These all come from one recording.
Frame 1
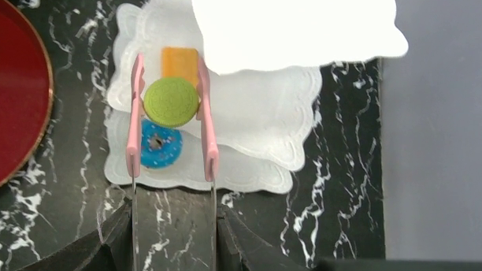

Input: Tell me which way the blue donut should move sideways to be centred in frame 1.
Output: right
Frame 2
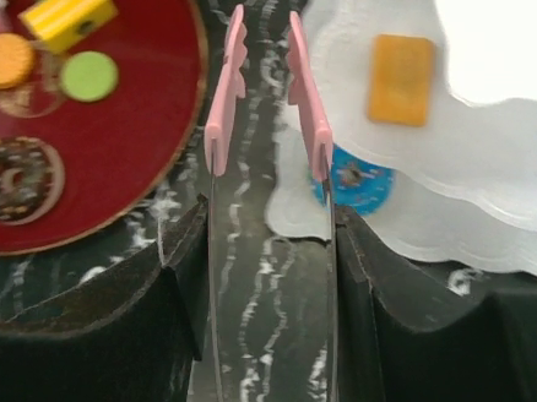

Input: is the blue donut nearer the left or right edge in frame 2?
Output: right
